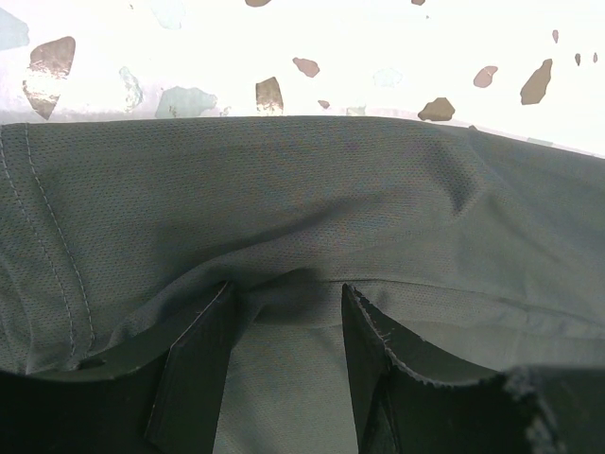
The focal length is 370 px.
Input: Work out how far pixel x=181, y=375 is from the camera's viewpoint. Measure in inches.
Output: 3.2 inches
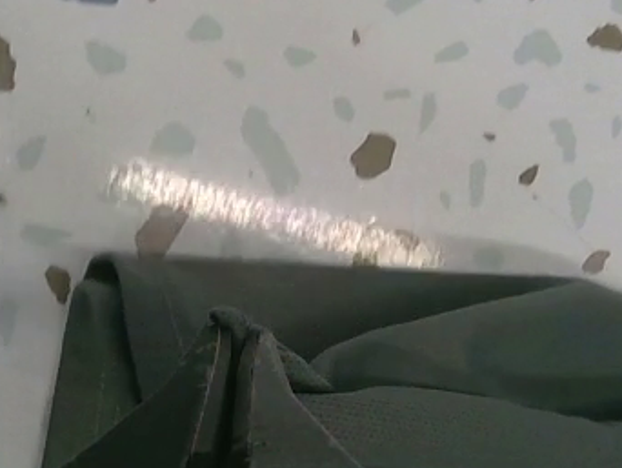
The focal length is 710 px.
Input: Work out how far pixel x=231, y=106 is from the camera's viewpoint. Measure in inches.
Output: 9.3 inches
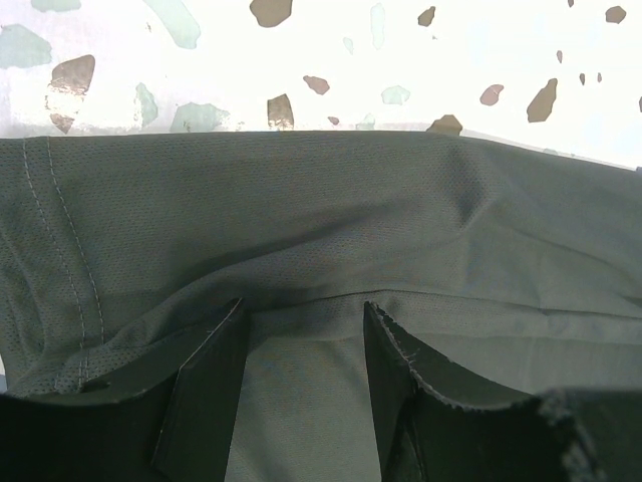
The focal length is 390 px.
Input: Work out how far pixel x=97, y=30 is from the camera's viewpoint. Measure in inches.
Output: 5.2 inches
